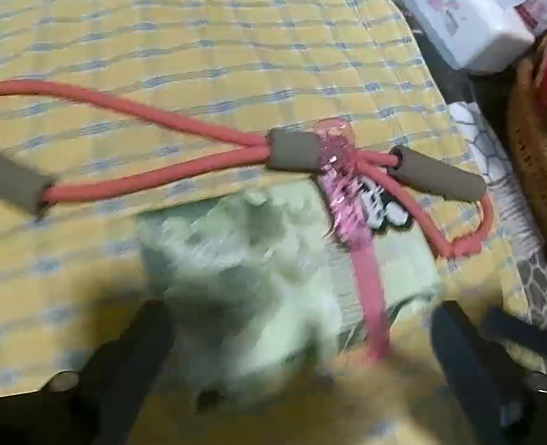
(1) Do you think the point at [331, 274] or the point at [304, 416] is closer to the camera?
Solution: point at [304, 416]
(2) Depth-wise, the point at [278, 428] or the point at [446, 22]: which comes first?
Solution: point at [278, 428]
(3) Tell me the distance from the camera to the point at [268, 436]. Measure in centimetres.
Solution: 19.2
